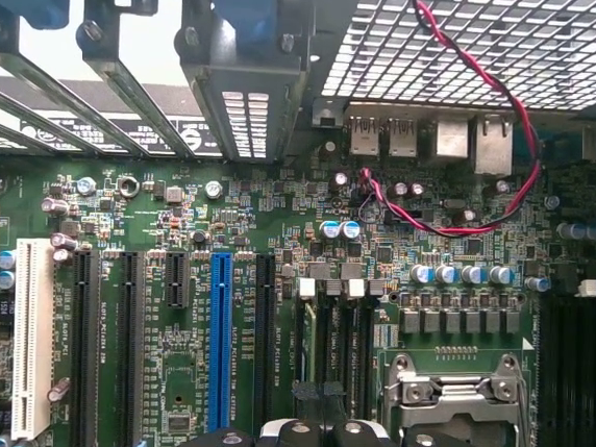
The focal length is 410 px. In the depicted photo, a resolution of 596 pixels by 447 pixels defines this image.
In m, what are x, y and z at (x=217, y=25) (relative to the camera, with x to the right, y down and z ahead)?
(-0.017, -0.042, 0.088)

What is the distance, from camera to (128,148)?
0.585 feet

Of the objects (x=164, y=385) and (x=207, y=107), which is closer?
(x=207, y=107)

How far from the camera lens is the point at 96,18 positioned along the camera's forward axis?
0.09 meters

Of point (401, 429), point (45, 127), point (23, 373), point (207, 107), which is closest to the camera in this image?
point (207, 107)

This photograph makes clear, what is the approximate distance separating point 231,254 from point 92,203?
70 mm

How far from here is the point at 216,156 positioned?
0.19 meters

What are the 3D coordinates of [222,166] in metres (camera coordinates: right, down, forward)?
(-0.036, -0.027, 0.197)

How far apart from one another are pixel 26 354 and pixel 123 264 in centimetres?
5.6

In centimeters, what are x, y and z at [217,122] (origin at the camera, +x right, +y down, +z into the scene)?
(-2.5, -3.1, 12.8)

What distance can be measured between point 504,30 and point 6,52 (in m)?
0.12

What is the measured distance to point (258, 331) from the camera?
19.1cm

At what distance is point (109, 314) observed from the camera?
18.9cm

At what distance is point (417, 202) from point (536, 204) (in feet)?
0.21

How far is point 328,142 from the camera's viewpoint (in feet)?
0.62

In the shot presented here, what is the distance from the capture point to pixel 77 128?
6.39 inches

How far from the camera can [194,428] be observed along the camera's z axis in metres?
0.19

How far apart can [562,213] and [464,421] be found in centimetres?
11.8

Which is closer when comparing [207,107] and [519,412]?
[207,107]

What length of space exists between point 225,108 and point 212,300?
0.327 ft

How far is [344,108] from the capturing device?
0.17 metres

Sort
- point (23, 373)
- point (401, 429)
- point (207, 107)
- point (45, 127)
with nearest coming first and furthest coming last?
point (207, 107) < point (45, 127) < point (23, 373) < point (401, 429)
